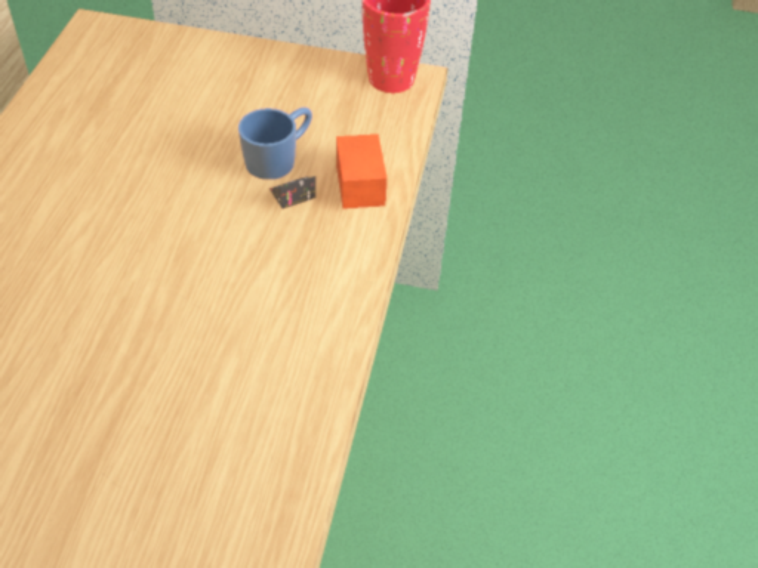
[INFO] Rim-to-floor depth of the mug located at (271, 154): 5.5 cm
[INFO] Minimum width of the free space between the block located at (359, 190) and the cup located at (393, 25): 13.6 cm
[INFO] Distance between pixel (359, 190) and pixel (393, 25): 23.5 cm
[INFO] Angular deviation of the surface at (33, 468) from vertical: 90 deg
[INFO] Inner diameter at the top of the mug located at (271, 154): 6.4 cm
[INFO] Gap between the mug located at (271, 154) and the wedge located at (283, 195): 1.1 cm
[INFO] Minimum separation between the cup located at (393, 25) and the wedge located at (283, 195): 20.3 cm
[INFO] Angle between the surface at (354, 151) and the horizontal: 0 deg
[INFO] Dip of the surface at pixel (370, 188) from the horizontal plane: 90 deg
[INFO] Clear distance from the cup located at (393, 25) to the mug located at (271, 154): 12.5 cm
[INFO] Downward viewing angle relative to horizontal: 50 deg
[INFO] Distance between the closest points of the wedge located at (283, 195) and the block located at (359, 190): 3.1 cm
